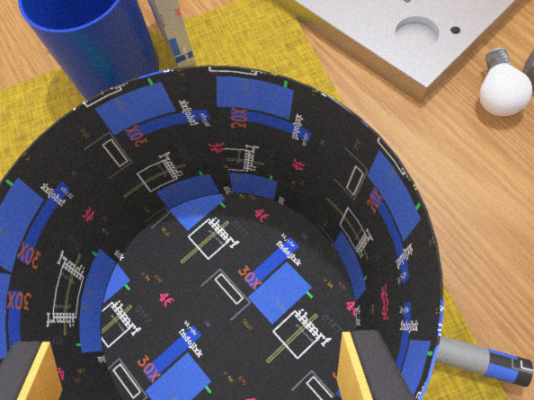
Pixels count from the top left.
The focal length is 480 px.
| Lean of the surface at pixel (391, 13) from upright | 90 degrees |
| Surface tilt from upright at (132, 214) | 10 degrees |
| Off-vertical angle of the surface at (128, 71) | 1 degree |
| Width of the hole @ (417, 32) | 4 cm |
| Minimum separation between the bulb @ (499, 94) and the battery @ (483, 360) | 19 cm |
